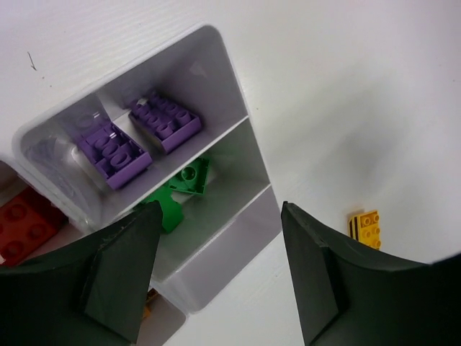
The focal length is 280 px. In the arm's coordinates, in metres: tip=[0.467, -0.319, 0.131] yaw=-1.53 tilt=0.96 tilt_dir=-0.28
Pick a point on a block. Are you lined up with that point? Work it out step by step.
Block: pixel (189, 180)
Where the gripper would land if lowered vertically: (174, 196)
Gap right in the image ≈ 0.009 m
Gap up in the image ≈ 0.014 m
Image right, in the arm's axes = (cos(yaw), sin(yaw)) = (cos(-1.53), sin(-1.53)) = (0.041, -0.999)
Image up, in the arm's axes = (-sin(yaw), cos(yaw)) = (0.999, 0.041)
Move = gap right · image right + gap up · image up = 0.009 · (0.041, -0.999) + 0.014 · (0.999, 0.041) = (0.014, -0.008) m
Target = tip + move = (0.467, -0.319) + (0.014, -0.008) = (0.481, -0.327) m
Distance to move = √(0.014² + (-0.008)²) = 0.016 m
Lined up (within 0.02 m)? 0.016 < 0.02, so yes
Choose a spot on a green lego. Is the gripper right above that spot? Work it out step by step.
Green lego: pixel (171, 209)
Where the gripper would land if lowered vertically: (174, 196)
Gap right in the image ≈ -0.008 m
Gap up in the image ≈ -0.008 m
Image right, in the arm's axes = (cos(yaw), sin(yaw)) = (cos(-1.53), sin(-1.53)) = (0.041, -0.999)
Image up, in the arm's axes = (-sin(yaw), cos(yaw)) = (0.999, 0.041)
Move = gap right · image right + gap up · image up = -0.008 · (0.041, -0.999) + (-0.008) · (0.999, 0.041) = (-0.008, 0.008) m
Target = tip + move = (0.467, -0.319) + (-0.008, 0.008) = (0.459, -0.311) m
Distance to move = √((-0.008)² + 0.008²) = 0.011 m
Lined up (within 0.02 m)? 0.011 < 0.02, so yes
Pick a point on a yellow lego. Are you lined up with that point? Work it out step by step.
Yellow lego: pixel (364, 225)
Where the gripper would land if lowered vertically: (174, 196)
Gap right in the image ≈ 0.222 m
Gap up in the image ≈ -0.041 m
Image right, in the arm's axes = (cos(yaw), sin(yaw)) = (cos(-1.53), sin(-1.53)) = (0.041, -0.999)
Image up, in the arm's axes = (-sin(yaw), cos(yaw)) = (0.999, 0.041)
Move = gap right · image right + gap up · image up = 0.222 · (0.041, -0.999) + (-0.041) · (0.999, 0.041) = (-0.032, -0.223) m
Target = tip + move = (0.467, -0.319) + (-0.032, -0.223) = (0.435, -0.542) m
Distance to move = √((-0.032)² + (-0.223)²) = 0.225 m
Lined up (within 0.02 m)? 0.225 ≥ 0.02, so no
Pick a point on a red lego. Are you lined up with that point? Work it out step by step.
Red lego: pixel (29, 219)
Where the gripper would land if lowered vertically: (174, 196)
Gap right in the image ≈ -0.098 m
Gap up in the image ≈ -0.009 m
Image right, in the arm's axes = (cos(yaw), sin(yaw)) = (cos(-1.53), sin(-1.53)) = (0.041, -0.999)
Image up, in the arm's axes = (-sin(yaw), cos(yaw)) = (0.999, 0.041)
Move = gap right · image right + gap up · image up = -0.098 · (0.041, -0.999) + (-0.009) · (0.999, 0.041) = (-0.013, 0.098) m
Target = tip + move = (0.467, -0.319) + (-0.013, 0.098) = (0.454, -0.221) m
Distance to move = √((-0.013)² + 0.098²) = 0.099 m
Lined up (within 0.02 m)? 0.099 ≥ 0.02, so no
